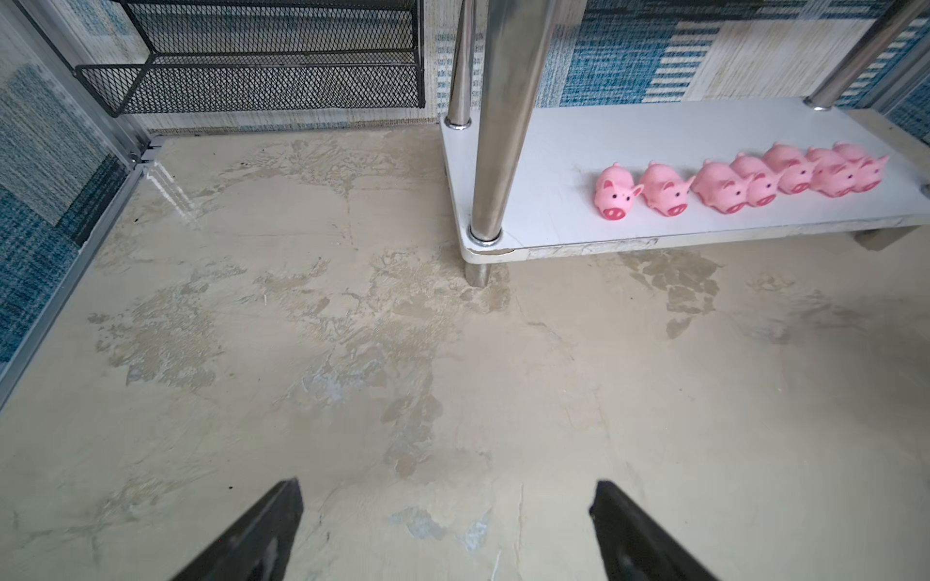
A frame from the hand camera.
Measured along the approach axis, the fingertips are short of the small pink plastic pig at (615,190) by 0.218 meters.
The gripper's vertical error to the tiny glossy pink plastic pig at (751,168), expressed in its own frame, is 0.040 meters up.
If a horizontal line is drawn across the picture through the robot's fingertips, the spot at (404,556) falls below it.
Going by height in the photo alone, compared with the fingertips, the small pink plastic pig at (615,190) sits higher.
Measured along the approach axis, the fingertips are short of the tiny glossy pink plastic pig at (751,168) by 0.246 meters.
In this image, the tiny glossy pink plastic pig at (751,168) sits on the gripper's right.
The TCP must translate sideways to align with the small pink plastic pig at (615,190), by 0.148 meters right.
